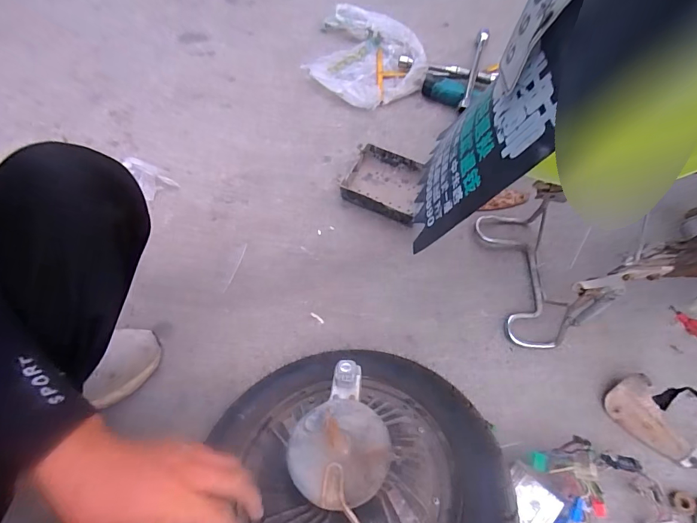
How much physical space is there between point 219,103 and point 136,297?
0.489m

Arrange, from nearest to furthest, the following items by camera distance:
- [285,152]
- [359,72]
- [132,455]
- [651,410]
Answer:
[132,455] < [651,410] < [285,152] < [359,72]

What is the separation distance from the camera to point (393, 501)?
0.399 metres

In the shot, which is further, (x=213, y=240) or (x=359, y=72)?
(x=359, y=72)

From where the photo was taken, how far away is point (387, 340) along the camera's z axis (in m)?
0.645

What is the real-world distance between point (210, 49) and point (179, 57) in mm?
80

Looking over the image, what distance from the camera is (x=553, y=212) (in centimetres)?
74.1

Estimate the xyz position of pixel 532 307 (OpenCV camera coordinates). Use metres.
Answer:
(0.313, 0.079, 0.655)

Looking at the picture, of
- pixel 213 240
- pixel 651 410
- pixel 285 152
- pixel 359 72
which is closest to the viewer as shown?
pixel 651 410

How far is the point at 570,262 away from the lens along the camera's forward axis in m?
0.691

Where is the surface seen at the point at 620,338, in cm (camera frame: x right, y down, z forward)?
(44.9, 12.8, 63.5)

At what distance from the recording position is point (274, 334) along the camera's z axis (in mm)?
650

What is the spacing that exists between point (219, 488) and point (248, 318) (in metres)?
0.356

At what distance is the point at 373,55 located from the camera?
929 mm

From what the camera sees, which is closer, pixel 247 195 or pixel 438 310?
pixel 438 310

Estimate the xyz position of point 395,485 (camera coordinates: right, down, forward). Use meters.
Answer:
(0.050, 0.238, 0.409)

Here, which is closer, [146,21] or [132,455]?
[132,455]

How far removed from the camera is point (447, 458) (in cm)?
44.9

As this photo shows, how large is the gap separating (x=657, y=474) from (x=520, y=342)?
0.241m

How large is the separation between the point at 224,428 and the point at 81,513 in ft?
0.727

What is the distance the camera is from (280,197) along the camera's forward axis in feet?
2.555

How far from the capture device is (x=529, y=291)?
66.9 centimetres

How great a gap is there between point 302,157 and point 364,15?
44.2cm
